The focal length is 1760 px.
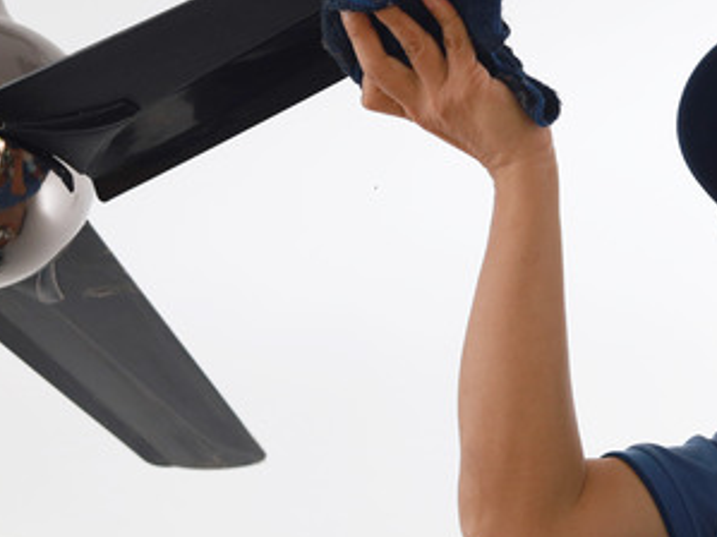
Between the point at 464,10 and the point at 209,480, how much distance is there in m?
2.32

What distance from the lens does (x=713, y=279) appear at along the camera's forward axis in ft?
9.03

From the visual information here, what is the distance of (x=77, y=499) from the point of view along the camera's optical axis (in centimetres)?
356

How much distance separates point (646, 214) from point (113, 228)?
789mm

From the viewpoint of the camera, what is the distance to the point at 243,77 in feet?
4.49

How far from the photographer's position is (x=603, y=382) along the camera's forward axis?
3.08 metres

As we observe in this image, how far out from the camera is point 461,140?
129cm

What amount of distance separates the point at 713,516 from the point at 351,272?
1.40 meters

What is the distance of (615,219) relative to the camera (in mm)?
2601

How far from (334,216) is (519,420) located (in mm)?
1300

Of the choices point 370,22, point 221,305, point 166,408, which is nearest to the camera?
point 370,22

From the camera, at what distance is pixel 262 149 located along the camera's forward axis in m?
2.45

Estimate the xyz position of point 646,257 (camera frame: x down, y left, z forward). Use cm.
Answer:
(-2, -44, 270)

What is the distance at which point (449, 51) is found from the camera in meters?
1.24

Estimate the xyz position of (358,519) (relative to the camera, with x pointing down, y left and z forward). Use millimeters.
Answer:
(503, -2, 3579)

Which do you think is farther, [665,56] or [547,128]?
[665,56]

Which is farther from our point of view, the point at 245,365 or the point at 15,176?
the point at 245,365

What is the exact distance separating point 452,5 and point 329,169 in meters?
1.26

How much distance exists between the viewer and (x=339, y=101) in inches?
92.4

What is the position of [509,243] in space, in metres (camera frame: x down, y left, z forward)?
(-0.02, -0.11, 1.31)

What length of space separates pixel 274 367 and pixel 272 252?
15.3 inches

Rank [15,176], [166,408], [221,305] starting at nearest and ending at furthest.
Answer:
[15,176], [166,408], [221,305]

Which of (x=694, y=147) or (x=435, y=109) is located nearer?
(x=435, y=109)
